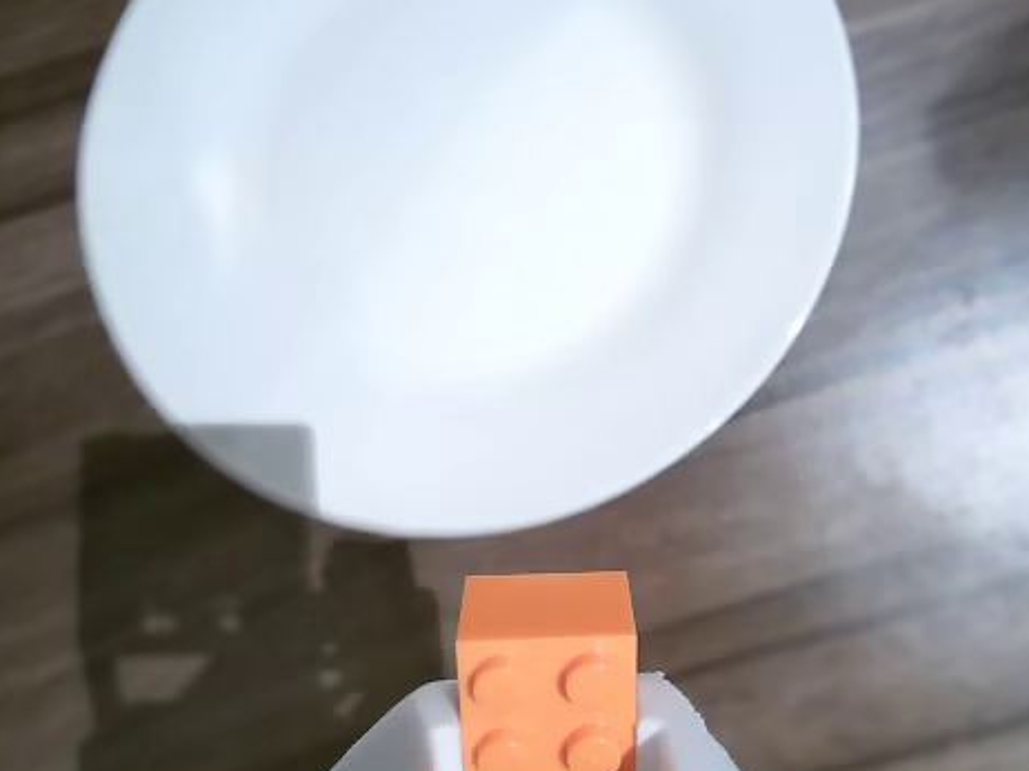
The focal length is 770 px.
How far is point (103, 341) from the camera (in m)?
0.222
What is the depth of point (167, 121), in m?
0.209
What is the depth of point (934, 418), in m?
0.183
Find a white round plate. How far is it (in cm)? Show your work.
Position in the image: (467, 176)
Opposite edges: (78, 188), (854, 188)
Size in the image = 854 - 78 = 776 px
Real size ~ 18.8 cm
Distance from the camera = focal length * real size / size in the image = 770 * 18.8 / 776 = 18.7 cm
